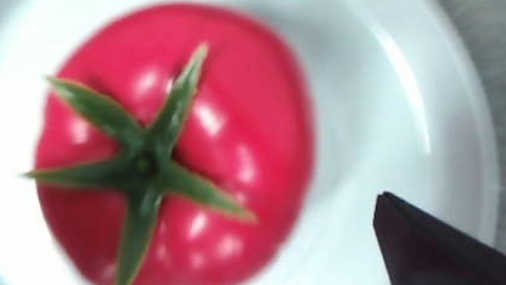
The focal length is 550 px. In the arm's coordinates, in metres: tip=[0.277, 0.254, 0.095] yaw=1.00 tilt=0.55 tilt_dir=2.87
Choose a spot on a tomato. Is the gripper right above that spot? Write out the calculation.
Tomato: at (242, 141)
Going straight down, the gripper lands at: (179, 210)
Gap right in the picture ≈ 0.014 m
Gap up in the picture ≈ 0.016 m
Picture right, in the arm's axes = (cos(yaw), sin(yaw)) = (cos(1.00), sin(1.00)) = (0.540, 0.841)
Picture up, in the arm's axes = (-sin(yaw), cos(yaw)) = (-0.841, 0.540)
Move = gap right × picture right + gap up × picture up = 0.014 × (0.540, 0.841) + 0.016 × (-0.841, 0.540) = (-0.006, 0.020) m
Target = tip + move = (0.277, 0.254) + (-0.006, 0.020) = (0.271, 0.274) m
Distance to move = √((-0.006)² + 0.020²) = 0.021 m
Lined up (within 0.02 m)? 0.021 ≥ 0.02, so no
